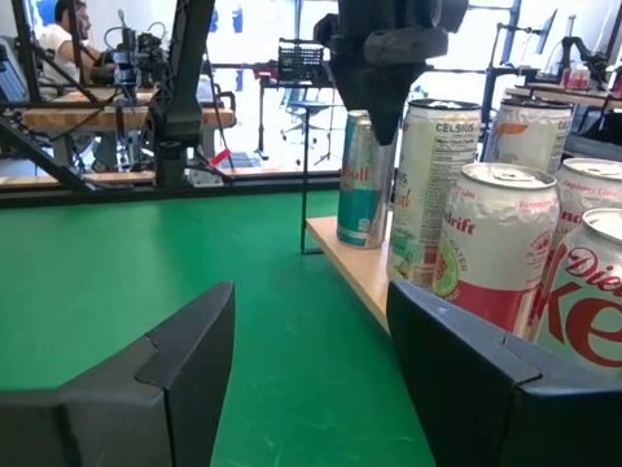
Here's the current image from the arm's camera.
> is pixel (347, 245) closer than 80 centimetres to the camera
Yes.
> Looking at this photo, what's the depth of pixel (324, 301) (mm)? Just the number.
441
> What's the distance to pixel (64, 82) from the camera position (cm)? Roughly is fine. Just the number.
168
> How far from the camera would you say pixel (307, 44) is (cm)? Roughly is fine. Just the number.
305
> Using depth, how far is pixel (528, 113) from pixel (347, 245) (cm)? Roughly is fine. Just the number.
21
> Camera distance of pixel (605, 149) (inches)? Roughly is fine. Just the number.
91
